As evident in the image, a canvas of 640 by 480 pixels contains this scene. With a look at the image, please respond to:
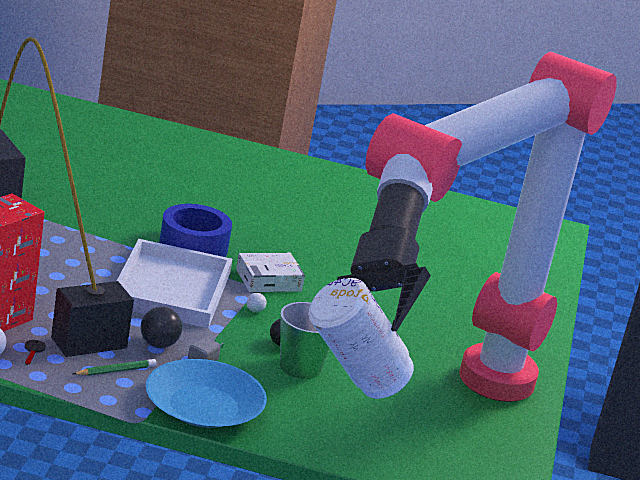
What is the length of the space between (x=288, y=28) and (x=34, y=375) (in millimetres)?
1707

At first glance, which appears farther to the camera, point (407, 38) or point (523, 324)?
point (407, 38)

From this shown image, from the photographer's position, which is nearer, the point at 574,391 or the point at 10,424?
the point at 10,424

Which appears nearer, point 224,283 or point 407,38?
point 224,283

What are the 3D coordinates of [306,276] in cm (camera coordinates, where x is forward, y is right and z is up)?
(247.5, -2.1, -5.6)

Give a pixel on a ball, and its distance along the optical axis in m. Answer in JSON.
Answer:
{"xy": [256, 302], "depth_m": 2.332}

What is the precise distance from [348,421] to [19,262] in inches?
18.98

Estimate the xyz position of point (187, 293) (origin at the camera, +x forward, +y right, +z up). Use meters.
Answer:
(2.357, -0.192, -0.078)

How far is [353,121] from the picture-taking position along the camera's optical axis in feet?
17.81

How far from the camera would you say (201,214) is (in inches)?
98.89

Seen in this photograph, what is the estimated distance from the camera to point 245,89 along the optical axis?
12.254ft

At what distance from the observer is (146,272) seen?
7.846 feet

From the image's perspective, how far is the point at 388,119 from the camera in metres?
1.97

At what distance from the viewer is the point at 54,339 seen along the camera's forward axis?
2178 millimetres

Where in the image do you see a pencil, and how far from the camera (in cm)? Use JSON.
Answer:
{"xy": [117, 367], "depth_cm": 213.9}

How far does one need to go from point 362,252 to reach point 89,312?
1.506 ft

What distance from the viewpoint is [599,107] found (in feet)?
6.79

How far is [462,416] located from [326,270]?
40.6 centimetres

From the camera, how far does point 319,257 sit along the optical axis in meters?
2.54
